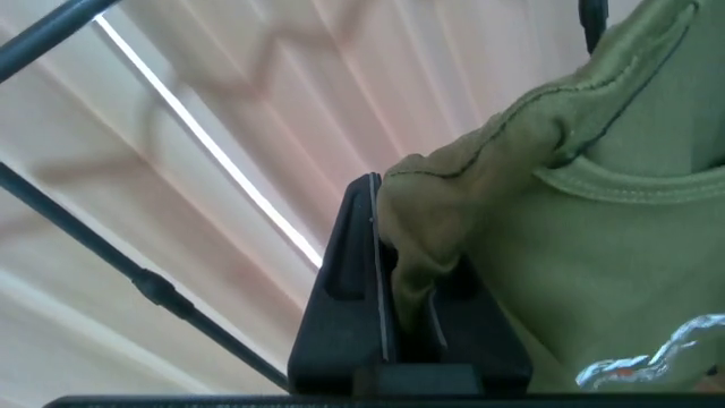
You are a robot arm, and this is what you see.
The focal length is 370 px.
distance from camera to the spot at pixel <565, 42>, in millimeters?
Estimated at 742 millimeters.
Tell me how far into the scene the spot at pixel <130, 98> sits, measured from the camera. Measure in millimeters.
The depth is 523 millimeters.
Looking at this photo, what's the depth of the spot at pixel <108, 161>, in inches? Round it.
Estimated at 23 inches.
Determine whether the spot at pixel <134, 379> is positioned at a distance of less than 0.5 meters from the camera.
nope
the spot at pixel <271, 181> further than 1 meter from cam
nope
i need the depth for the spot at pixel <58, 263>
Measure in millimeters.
Looks like 611 millimeters.
